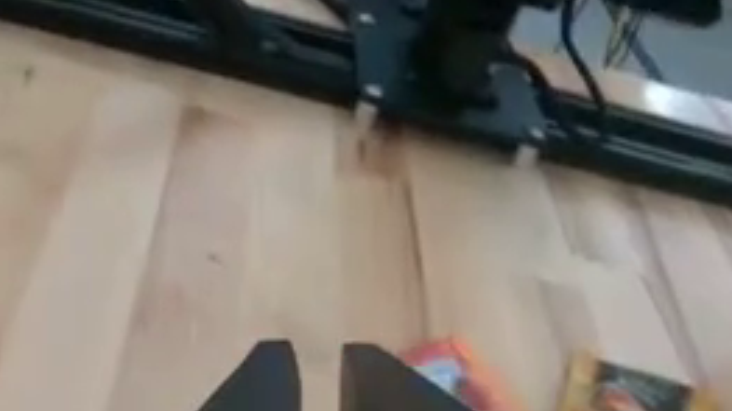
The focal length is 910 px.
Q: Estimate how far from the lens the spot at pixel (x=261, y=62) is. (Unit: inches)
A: 22.1 in.
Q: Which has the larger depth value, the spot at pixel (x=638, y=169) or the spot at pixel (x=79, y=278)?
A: The spot at pixel (x=638, y=169).
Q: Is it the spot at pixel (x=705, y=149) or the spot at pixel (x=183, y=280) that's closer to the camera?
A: The spot at pixel (x=183, y=280).
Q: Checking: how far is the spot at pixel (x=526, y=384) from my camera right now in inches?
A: 16.6 in.
